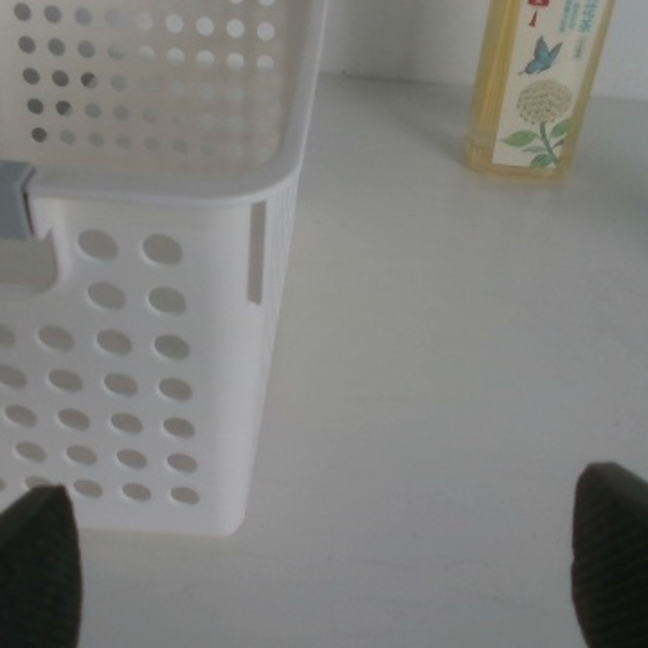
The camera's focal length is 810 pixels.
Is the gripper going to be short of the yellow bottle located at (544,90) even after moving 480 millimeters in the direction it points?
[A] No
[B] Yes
A
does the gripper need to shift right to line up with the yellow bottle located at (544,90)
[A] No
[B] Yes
B
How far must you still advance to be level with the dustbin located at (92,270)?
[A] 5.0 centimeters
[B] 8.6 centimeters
B
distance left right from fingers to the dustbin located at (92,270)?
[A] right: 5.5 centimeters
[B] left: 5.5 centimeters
B
